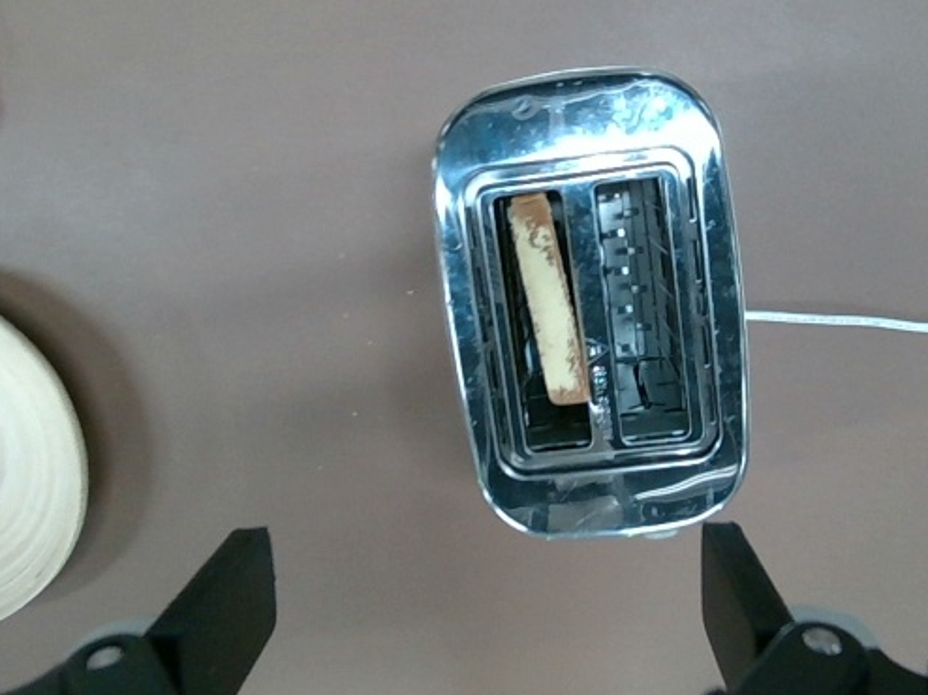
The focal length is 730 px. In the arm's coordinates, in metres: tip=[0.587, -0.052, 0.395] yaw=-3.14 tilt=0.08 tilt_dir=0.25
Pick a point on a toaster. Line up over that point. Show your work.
Toaster: pixel (590, 179)
Going straight down, the gripper lands at: (544, 335)
Gap right in the image ≈ 0.023 m
Gap up in the image ≈ 0.078 m
Image right, in the arm's axes = (cos(yaw), sin(yaw)) = (cos(-3.14), sin(-3.14)) = (-1.000, -0.002)
Image up, in the arm's axes = (-sin(yaw), cos(yaw)) = (0.002, -1.000)
Move = gap right · image right + gap up · image up = 0.023 · (-1.000, -0.002) + 0.078 · (0.002, -1.000) = (-0.023, -0.078) m
New position = tip + move = (0.587, -0.052) + (-0.023, -0.078) = (0.564, -0.130) m
Length of the move = √((-0.023)² + (-0.078)²) = 0.081 m
Lined up before the move (within 0.02 m)? 0.081 ≥ 0.02, so no
